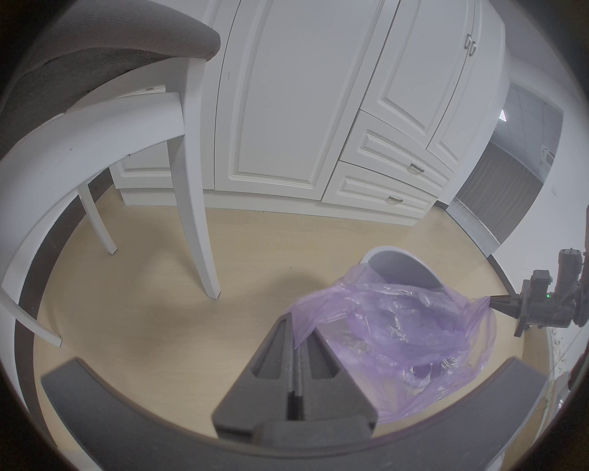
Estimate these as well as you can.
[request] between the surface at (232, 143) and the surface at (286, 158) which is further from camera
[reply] The surface at (286, 158).
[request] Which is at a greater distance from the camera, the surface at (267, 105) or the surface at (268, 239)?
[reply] The surface at (268, 239).
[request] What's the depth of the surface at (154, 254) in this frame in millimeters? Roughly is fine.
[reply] 364 millimetres.
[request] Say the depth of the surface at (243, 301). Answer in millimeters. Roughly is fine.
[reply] 360 millimetres.
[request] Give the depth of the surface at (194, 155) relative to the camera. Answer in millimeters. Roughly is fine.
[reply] 136 millimetres.
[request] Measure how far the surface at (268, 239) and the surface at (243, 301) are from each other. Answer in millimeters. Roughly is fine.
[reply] 231 millimetres.
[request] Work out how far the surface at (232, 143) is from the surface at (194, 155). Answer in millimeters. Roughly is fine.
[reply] 340 millimetres.
